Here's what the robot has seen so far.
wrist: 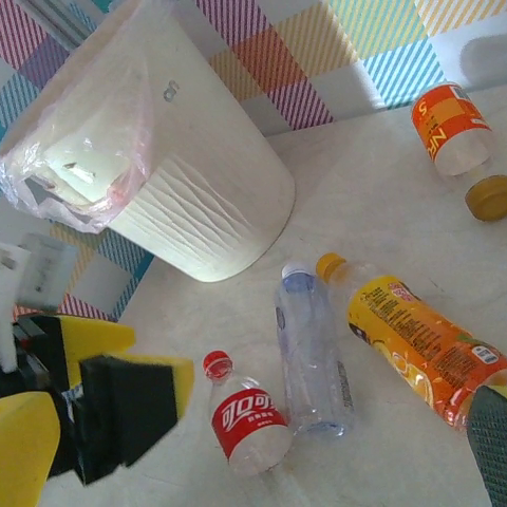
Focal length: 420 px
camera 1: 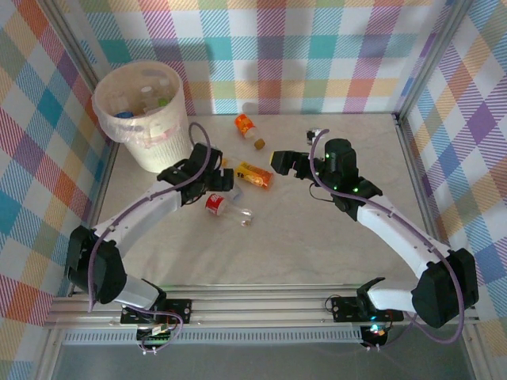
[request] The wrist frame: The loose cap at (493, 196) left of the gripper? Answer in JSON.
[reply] {"result": false}
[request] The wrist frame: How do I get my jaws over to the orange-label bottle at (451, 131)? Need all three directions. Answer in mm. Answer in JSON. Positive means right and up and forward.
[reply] {"right_mm": 182, "up_mm": 5, "forward_mm": 335}
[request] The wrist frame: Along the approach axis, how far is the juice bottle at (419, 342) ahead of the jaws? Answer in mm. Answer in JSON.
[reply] {"result_mm": 171}
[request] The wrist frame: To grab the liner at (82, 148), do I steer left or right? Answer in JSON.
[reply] {"result": "left"}
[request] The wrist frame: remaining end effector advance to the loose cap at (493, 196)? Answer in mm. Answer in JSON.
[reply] {"result_mm": 270}
